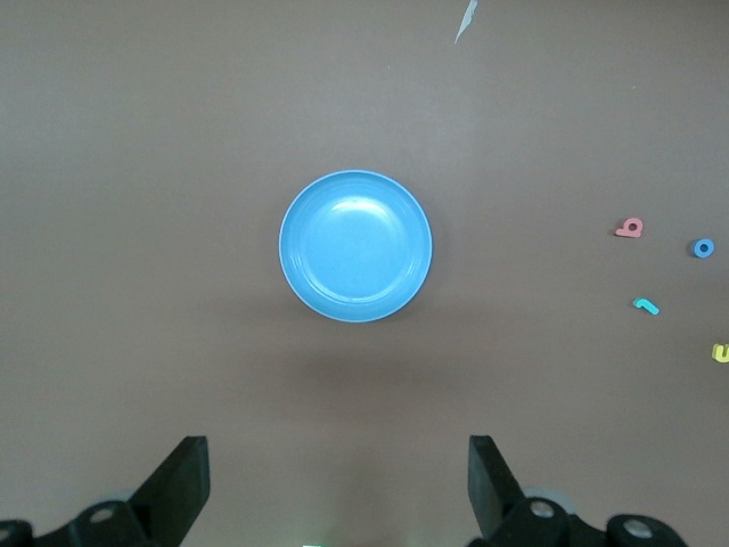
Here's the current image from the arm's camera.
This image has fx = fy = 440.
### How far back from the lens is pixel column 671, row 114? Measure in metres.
0.556 metres

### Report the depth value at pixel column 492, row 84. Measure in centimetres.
55.5 centimetres

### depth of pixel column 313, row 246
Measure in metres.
0.588 metres

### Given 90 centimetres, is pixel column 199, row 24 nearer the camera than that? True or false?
true

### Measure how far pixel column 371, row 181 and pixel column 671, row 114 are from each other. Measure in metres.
0.390 metres

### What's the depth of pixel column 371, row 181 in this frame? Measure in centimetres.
56.8 centimetres

